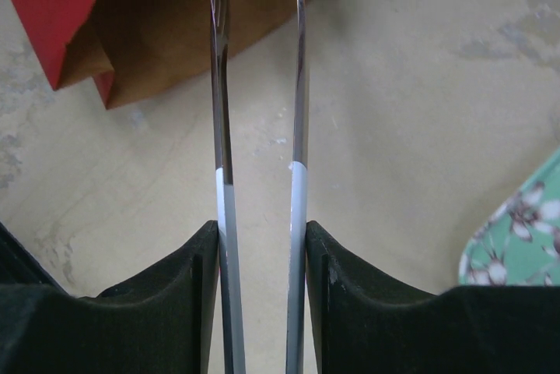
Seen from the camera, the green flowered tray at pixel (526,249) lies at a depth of 216 millimeters.
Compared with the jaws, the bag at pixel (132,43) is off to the left.
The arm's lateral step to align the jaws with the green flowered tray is 172 millimeters right.
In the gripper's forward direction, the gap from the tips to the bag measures 196 millimeters.
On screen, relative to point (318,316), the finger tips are higher.
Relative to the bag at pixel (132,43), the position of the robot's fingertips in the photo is lower.
